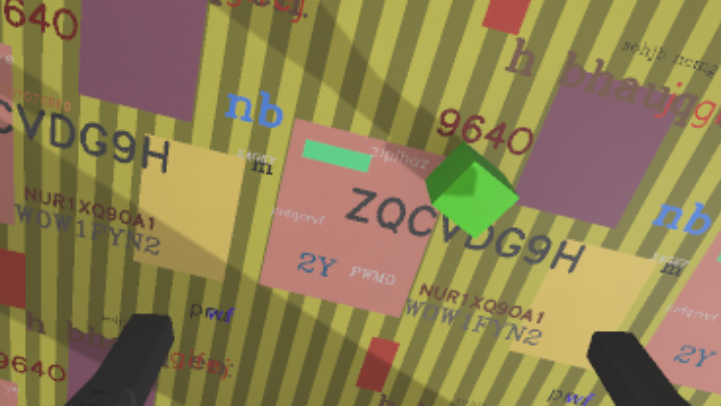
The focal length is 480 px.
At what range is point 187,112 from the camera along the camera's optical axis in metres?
0.16

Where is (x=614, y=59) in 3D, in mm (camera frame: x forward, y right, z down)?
(148, 76, -44)

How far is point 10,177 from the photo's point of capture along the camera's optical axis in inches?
6.59

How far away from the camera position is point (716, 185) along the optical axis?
0.545 feet

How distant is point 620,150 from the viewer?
161 millimetres

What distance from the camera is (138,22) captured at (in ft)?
0.47

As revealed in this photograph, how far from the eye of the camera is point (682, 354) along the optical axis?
19.8cm

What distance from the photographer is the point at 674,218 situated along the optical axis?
0.17 metres

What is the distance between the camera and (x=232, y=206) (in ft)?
0.56

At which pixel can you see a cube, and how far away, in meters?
(471,191), 0.147 meters
